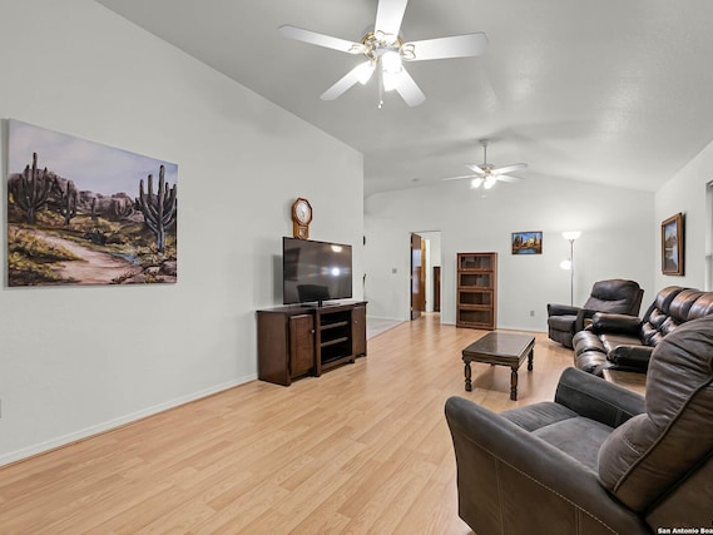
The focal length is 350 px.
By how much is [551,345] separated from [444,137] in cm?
349

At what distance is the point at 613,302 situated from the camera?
4931mm

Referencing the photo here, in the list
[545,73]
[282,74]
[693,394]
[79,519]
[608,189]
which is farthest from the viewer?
[608,189]

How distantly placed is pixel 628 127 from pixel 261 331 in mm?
4265

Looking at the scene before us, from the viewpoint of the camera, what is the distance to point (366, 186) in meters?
7.38

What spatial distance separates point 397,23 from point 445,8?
1.79ft

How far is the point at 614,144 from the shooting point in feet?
13.2

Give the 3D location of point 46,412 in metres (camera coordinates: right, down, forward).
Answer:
(-1.97, 0.93, 2.29)

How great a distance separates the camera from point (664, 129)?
3.37m

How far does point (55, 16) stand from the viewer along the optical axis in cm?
233

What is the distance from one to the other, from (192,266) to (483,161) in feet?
14.9

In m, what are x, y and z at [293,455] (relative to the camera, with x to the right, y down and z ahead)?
(-0.39, 1.17, 2.20)

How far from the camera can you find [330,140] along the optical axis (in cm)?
474

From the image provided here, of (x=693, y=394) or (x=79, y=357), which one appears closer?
(x=693, y=394)

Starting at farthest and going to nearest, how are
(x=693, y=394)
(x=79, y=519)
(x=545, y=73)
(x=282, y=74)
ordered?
(x=282, y=74), (x=545, y=73), (x=79, y=519), (x=693, y=394)

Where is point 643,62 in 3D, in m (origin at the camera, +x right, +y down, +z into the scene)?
(1.96, -1.40, 2.35)

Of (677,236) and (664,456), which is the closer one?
(664,456)

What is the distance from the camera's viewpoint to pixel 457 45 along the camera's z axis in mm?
2004

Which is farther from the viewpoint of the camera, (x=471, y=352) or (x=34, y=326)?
(x=471, y=352)

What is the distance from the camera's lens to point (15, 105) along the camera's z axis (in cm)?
217

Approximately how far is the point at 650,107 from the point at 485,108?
4.52ft

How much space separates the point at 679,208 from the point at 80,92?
21.1 feet

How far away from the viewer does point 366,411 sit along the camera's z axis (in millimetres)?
2864
